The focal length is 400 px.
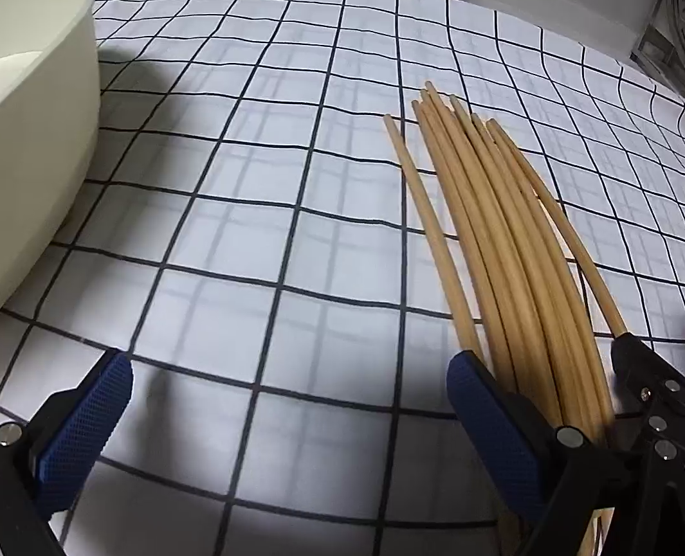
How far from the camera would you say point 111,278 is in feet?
0.445

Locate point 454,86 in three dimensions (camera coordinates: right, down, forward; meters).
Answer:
(0.080, -0.128, 0.239)

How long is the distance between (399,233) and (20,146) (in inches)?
5.87

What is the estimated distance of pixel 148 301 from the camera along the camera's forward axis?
0.134 meters

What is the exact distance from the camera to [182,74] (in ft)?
0.696

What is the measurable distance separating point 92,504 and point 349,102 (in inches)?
8.96

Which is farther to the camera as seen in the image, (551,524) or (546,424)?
(546,424)

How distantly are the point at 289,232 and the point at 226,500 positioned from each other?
4.11 inches

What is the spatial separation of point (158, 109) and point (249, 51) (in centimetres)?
8.5

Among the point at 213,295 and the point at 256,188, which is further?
the point at 256,188

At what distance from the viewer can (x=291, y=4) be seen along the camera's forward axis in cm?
27.4

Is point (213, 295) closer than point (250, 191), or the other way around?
point (213, 295)

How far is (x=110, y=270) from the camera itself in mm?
137

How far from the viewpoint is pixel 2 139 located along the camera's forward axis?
0.078 metres

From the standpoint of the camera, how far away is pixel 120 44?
0.228m

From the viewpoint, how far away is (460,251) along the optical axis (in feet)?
0.547

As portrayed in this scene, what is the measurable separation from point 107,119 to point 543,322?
0.247 m

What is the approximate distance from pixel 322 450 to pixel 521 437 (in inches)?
2.55

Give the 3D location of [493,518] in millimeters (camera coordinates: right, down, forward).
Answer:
(54, 83, 111)

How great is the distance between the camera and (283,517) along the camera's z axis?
4.08 inches

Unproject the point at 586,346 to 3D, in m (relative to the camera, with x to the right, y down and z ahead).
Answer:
(0.105, 0.031, 0.144)

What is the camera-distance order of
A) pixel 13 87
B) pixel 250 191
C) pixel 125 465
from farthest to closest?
pixel 250 191 → pixel 125 465 → pixel 13 87

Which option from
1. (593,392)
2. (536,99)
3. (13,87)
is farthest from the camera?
(536,99)
